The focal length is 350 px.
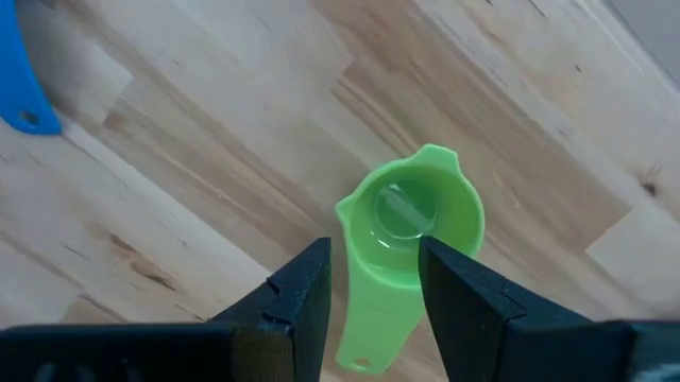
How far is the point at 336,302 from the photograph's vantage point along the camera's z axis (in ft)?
0.705

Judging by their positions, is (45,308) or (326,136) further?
(45,308)

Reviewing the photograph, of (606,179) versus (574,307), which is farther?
(574,307)

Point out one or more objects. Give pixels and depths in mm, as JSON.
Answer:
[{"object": "handle", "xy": [367, 318], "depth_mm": 181}]

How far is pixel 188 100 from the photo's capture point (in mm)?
188

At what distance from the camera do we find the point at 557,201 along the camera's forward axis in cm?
19.2

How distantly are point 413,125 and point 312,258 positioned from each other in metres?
0.121

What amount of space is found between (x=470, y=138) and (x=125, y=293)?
0.232m

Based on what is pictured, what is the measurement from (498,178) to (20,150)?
0.276m

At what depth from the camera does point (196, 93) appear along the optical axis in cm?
18.6

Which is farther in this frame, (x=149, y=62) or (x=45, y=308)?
(x=45, y=308)

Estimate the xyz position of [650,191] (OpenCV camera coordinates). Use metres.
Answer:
(0.168, -0.001, 0.188)

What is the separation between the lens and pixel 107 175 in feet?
0.658

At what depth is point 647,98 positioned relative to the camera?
0.577 ft

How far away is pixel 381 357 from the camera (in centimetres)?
19.1

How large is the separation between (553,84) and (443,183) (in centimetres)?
7.9

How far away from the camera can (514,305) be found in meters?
0.064

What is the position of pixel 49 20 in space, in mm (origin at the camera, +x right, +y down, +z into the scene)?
(-157, -91, 180)
